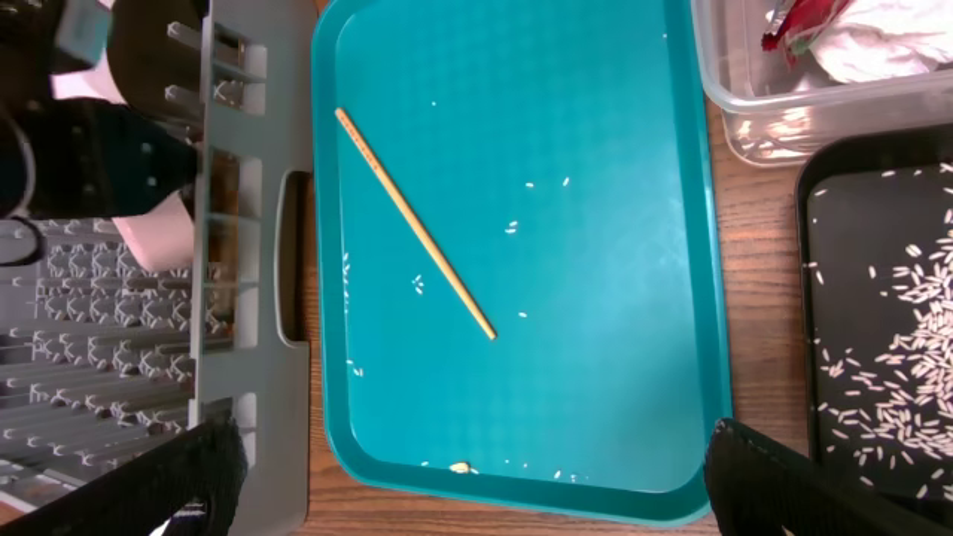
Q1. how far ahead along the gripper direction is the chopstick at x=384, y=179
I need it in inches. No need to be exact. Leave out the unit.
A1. 12

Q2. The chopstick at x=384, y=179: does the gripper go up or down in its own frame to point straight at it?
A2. down

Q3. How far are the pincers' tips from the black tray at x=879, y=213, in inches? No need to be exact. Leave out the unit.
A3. 11

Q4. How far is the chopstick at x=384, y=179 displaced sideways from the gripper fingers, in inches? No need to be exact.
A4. left: 3

